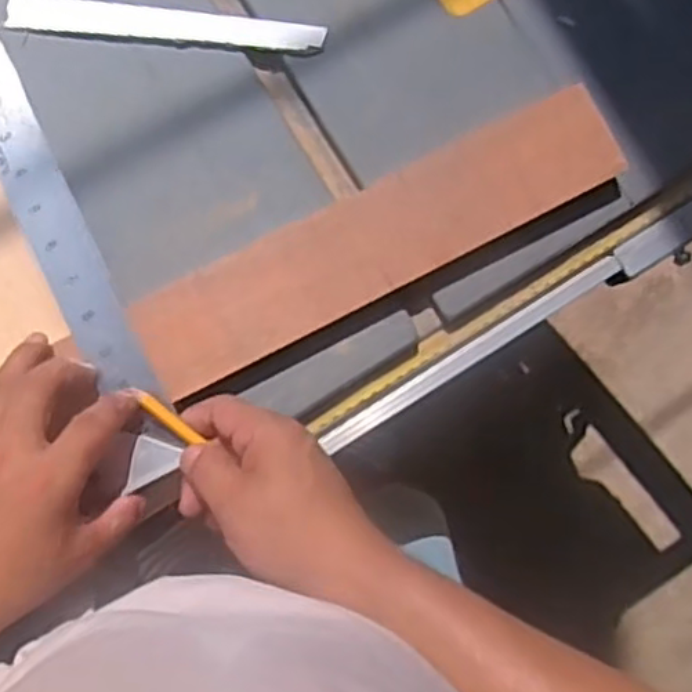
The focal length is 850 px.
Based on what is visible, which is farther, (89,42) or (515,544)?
(515,544)

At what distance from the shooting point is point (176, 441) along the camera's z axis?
1.641 ft

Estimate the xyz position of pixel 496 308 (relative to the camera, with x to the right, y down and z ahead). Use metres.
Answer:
(0.101, -0.026, 0.594)

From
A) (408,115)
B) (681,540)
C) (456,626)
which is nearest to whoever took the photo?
(456,626)

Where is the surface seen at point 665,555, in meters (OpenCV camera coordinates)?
(0.491, 0.323, 1.405)

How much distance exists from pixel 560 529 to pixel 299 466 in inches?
41.74

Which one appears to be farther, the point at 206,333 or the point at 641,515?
the point at 641,515

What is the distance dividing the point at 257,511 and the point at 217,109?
270 mm

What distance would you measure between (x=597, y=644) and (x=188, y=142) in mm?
1120

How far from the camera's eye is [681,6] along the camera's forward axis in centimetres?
61.3

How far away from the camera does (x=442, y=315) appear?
0.574 meters

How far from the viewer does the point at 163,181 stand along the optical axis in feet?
1.769

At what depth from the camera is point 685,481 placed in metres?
1.442

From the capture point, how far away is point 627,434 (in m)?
1.446

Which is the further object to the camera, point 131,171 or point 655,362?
point 655,362

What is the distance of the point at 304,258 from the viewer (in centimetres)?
53.7

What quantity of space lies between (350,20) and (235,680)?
432 millimetres

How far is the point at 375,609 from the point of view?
429mm

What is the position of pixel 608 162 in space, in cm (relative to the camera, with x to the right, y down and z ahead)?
(16.9, -12.0, 56.7)

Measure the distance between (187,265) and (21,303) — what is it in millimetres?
106

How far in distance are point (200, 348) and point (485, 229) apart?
7.84 inches

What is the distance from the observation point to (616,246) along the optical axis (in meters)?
0.607

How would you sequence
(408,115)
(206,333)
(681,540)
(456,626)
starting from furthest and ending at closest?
(681,540) > (408,115) > (206,333) > (456,626)
